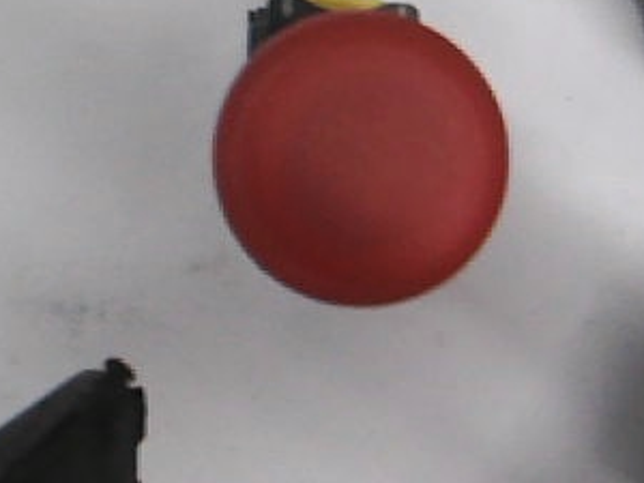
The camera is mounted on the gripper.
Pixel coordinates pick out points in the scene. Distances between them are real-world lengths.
The estimated distance from pixel [522, 297] to pixel [149, 112] is 8.5 cm.
Pixel [149, 112] lies at roughly 20.7 cm from the camera.
The camera is separated from pixel [46, 196] by 20.9 cm.
From where the picture was taken, pixel [580, 350] is about 22.5 cm away.
From where the picture was taken, pixel [557, 376] is about 22.5 cm away.
The camera sees pixel [522, 297] at a depth of 22.1 cm.
